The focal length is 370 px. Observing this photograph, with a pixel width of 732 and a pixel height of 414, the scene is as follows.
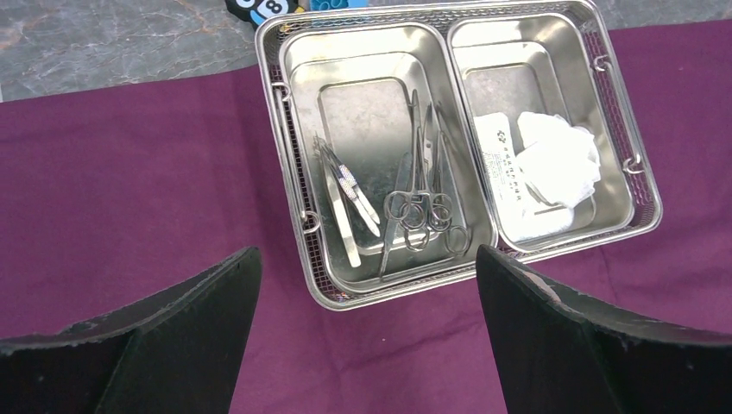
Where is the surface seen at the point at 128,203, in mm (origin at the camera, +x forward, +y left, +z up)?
(326, 215, 4)

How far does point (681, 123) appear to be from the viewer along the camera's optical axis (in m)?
0.470

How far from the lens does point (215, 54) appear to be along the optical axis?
36.5cm

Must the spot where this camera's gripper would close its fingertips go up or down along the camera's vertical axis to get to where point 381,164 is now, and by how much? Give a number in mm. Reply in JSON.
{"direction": "up", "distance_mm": 62}

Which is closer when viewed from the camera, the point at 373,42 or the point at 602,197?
the point at 373,42

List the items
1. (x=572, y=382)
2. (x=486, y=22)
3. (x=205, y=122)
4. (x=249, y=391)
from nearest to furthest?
(x=572, y=382) < (x=249, y=391) < (x=205, y=122) < (x=486, y=22)

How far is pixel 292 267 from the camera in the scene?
34.6cm

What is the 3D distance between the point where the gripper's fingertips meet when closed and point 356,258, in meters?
0.204

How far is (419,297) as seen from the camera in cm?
36.6

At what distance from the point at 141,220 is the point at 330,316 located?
0.618 ft

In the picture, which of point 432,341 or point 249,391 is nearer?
point 249,391

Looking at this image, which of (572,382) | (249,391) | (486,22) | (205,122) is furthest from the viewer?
(486,22)

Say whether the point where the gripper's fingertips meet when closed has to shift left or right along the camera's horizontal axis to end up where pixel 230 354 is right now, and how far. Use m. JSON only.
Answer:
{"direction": "left", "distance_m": 0.042}

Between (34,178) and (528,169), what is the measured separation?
46.1 cm

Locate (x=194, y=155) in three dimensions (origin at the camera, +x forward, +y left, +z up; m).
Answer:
(0.343, 0.164, 0.049)

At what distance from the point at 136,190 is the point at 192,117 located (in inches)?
3.23

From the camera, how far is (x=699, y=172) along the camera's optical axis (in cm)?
46.3

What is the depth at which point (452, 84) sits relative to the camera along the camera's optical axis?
353 mm

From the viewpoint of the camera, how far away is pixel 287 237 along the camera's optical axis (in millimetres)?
349

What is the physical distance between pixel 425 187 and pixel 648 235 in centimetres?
28.1

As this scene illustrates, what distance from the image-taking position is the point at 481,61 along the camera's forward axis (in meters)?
0.414

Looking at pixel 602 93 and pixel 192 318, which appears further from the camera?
pixel 602 93

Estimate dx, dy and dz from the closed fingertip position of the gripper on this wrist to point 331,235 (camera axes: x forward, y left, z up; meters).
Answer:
(0.201, 0.036, -0.007)

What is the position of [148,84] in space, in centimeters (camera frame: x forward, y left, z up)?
(34.6, 20.9, 11.6)

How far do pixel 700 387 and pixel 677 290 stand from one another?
0.491m

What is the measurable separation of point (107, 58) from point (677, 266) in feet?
2.118

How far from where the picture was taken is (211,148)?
34.7cm
